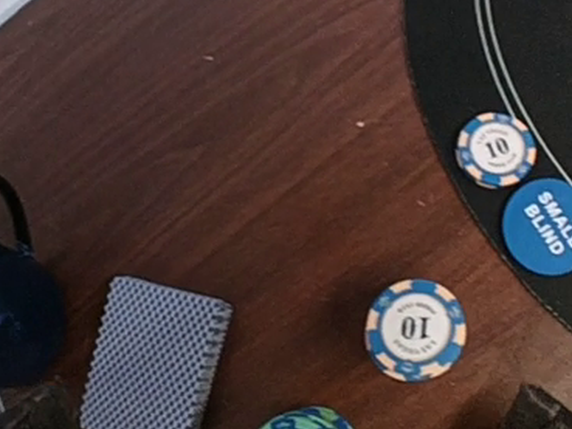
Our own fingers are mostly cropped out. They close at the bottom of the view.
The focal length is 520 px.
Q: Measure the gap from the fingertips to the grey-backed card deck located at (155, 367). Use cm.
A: 17 cm
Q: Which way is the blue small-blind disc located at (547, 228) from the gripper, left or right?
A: right
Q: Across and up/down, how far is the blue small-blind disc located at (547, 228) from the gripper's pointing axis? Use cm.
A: right 13 cm, down 4 cm
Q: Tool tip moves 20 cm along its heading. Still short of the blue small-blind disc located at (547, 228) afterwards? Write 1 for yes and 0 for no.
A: 0
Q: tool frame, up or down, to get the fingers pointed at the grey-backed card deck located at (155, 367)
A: down
